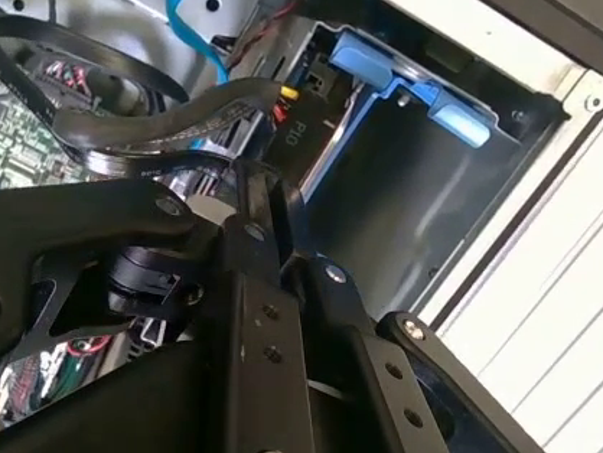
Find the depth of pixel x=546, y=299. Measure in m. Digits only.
0.375
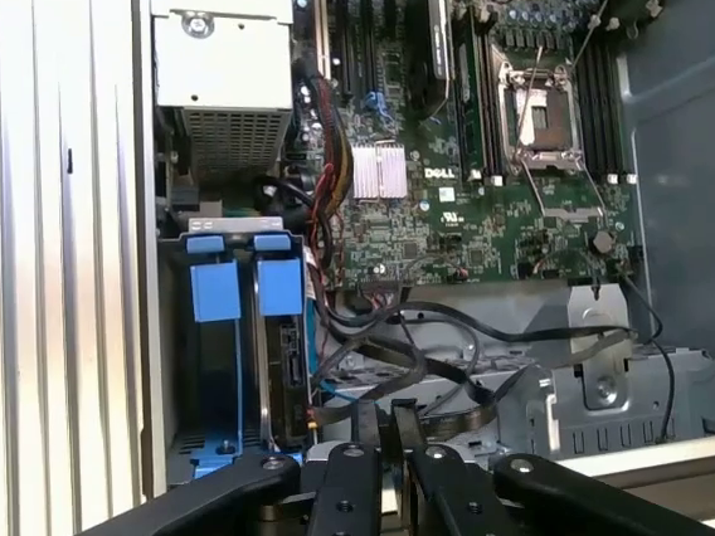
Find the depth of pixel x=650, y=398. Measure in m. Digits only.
0.354
